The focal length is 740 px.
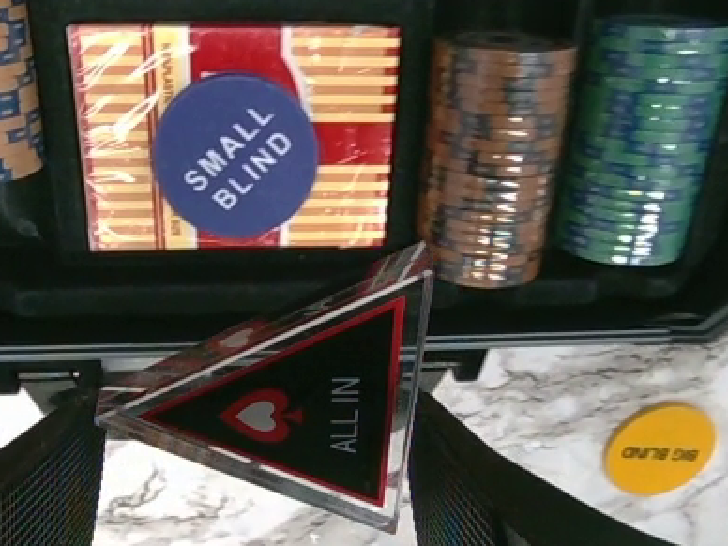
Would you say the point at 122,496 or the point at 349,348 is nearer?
the point at 349,348

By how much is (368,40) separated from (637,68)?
7.3cm

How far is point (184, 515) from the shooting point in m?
0.30

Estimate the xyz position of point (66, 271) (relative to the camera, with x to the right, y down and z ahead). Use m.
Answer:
(-0.091, -0.001, 0.217)

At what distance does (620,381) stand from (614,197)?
0.11 meters

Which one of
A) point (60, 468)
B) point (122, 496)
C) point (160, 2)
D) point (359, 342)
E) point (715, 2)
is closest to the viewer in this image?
point (60, 468)

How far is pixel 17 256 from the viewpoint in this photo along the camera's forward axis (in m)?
0.22

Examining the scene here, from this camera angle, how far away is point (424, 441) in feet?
0.42

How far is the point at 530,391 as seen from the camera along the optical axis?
304 millimetres

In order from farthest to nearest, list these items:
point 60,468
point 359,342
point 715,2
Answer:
point 715,2, point 359,342, point 60,468

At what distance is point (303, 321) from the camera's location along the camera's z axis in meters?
0.14

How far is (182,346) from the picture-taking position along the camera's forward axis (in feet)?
0.69

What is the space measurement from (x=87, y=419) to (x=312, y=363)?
0.04 m

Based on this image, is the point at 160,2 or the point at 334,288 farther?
the point at 160,2

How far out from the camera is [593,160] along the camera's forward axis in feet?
0.73

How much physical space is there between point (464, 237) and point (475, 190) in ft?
0.05

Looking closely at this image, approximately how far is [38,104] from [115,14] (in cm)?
3.3

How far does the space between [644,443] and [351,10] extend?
0.22 metres

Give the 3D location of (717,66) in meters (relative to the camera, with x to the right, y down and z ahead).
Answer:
(0.094, -0.055, 0.210)

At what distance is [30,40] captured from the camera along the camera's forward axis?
0.634 feet

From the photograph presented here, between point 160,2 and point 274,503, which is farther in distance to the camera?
point 274,503

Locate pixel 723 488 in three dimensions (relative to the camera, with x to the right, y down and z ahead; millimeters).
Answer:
(163, 99, 346)

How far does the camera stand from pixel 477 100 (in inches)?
8.04
